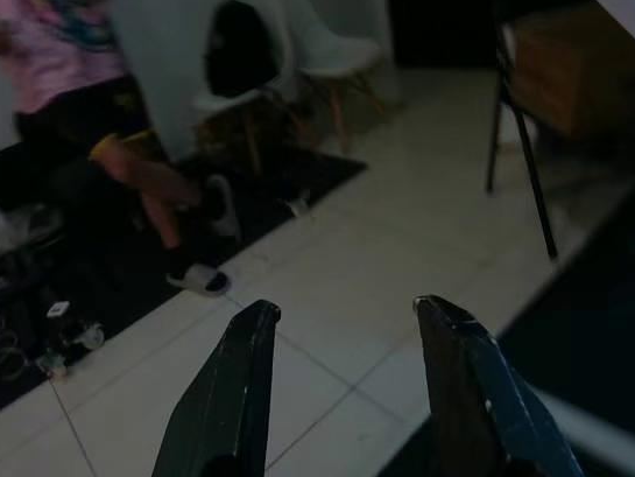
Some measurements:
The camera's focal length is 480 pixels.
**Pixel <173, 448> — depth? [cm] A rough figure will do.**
7 centimetres or so.

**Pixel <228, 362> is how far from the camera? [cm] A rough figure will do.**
Roughly 8 centimetres from the viewpoint.

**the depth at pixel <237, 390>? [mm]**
76 millimetres.

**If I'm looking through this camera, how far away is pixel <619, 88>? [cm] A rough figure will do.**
It's about 96 centimetres away.

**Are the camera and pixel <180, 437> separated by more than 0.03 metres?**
Yes.

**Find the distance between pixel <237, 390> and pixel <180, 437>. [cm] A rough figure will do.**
My estimate is 1 centimetre.

